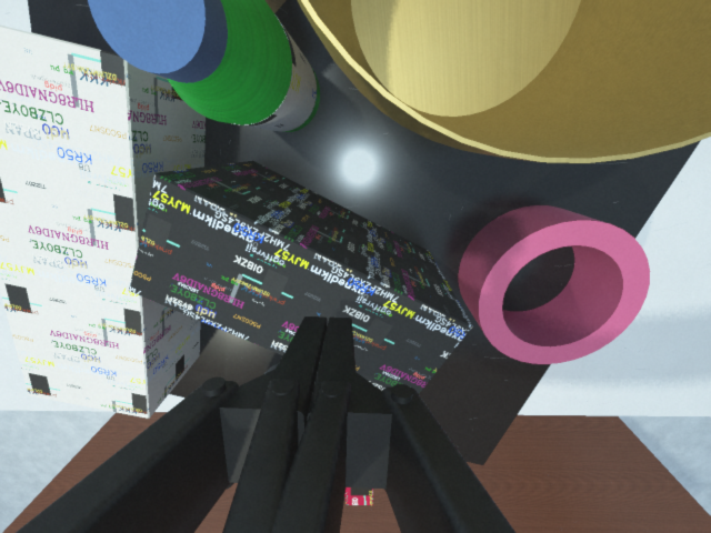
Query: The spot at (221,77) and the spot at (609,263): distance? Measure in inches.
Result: 9.5
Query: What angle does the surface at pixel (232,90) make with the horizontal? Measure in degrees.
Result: 67
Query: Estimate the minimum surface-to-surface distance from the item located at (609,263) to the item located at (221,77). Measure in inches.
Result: 5.8
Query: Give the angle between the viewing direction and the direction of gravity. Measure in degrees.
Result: 22
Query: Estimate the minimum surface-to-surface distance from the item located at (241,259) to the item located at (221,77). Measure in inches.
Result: 1.0
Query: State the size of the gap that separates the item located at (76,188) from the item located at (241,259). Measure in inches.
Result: 0.8
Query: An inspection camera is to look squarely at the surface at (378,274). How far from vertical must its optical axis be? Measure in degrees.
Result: 89
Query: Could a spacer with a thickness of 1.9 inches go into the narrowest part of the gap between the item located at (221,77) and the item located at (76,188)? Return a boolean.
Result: False
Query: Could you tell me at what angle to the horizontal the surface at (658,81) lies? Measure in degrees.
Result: 84
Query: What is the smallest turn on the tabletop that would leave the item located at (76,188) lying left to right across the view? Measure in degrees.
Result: 77
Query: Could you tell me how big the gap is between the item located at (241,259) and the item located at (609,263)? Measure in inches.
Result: 1.1
